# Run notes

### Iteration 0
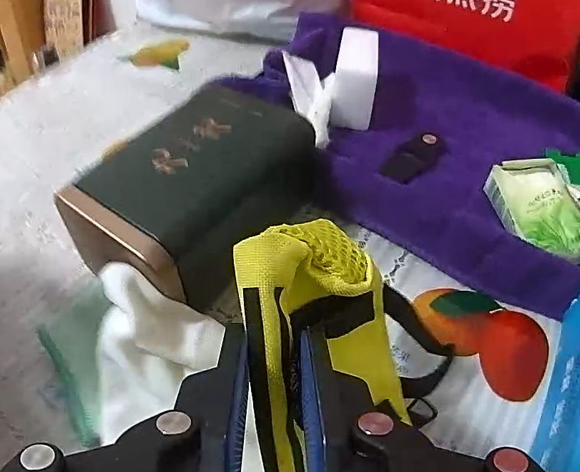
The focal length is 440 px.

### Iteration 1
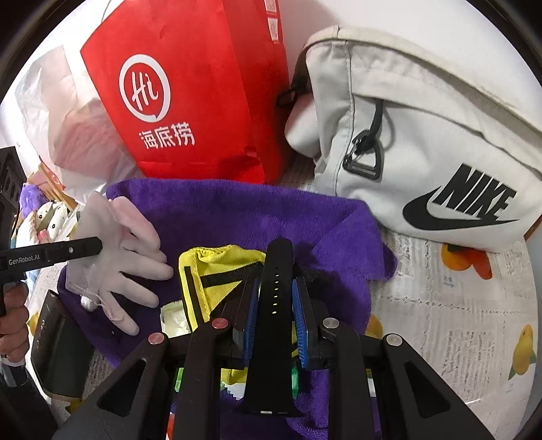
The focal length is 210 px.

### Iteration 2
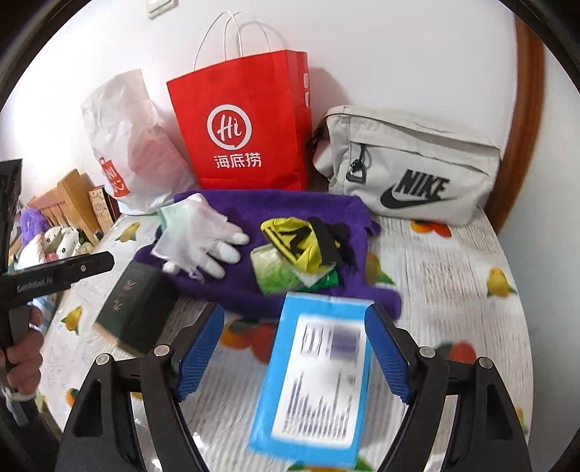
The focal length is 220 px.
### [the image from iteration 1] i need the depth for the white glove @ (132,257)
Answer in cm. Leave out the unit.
16.7

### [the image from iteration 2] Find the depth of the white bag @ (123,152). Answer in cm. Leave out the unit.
29.7

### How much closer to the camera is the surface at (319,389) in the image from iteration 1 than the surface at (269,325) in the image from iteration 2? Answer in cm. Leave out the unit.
15.6

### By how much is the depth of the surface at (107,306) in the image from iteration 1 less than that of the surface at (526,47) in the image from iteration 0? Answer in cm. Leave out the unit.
18.2

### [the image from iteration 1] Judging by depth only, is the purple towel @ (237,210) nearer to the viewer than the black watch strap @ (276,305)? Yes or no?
no

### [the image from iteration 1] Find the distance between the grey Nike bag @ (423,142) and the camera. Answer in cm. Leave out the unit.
11.3

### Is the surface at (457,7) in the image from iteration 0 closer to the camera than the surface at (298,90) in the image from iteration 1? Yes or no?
no

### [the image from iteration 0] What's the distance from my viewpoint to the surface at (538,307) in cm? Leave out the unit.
21.7

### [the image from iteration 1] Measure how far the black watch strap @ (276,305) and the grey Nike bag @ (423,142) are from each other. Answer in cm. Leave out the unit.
14.9

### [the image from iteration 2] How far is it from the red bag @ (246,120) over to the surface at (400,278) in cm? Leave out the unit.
33.3

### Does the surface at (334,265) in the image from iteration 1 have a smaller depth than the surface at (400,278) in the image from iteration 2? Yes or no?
yes

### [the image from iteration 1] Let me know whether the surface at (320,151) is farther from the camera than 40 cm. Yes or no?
no

